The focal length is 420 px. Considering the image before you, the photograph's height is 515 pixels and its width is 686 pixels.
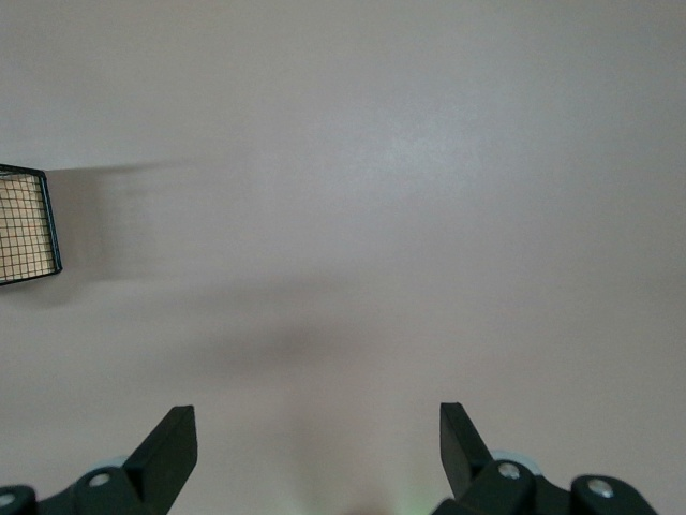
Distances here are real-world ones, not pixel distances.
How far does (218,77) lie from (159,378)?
1.575 ft

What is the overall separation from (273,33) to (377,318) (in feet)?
1.48

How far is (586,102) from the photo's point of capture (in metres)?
0.60

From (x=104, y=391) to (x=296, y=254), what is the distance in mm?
393

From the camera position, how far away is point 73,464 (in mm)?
695

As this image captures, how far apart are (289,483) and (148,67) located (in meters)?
0.69

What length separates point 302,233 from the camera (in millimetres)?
636

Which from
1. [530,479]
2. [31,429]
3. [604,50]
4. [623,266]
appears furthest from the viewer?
[31,429]

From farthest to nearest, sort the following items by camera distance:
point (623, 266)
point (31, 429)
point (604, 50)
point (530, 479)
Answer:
point (31, 429), point (623, 266), point (604, 50), point (530, 479)

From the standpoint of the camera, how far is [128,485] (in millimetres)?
102

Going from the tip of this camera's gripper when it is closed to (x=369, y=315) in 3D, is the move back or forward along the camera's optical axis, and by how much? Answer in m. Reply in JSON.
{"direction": "forward", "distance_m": 0.486}

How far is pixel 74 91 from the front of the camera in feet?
2.02

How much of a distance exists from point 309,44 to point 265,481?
0.70 meters

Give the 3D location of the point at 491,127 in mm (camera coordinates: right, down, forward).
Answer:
(215, -194, 608)

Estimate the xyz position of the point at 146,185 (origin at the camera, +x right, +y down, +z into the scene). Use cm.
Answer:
(-30.5, -11.3, 63.1)

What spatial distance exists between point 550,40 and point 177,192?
1.945 ft

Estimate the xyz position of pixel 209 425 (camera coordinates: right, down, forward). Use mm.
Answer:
(-225, 274, 681)

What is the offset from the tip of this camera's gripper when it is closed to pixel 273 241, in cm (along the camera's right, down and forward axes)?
(-10.0, -8.6, 47.5)

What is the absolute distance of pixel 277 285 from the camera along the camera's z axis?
2.124ft

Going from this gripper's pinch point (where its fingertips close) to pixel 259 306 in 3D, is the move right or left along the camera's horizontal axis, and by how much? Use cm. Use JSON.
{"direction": "left", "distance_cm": 12.4}

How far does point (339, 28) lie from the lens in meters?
0.59

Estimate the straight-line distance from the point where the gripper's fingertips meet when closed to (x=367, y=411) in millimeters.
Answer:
543

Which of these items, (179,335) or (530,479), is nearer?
(530,479)

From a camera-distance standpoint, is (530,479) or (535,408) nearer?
(530,479)

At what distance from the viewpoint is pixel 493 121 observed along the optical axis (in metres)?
0.61

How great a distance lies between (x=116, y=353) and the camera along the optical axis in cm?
66.8
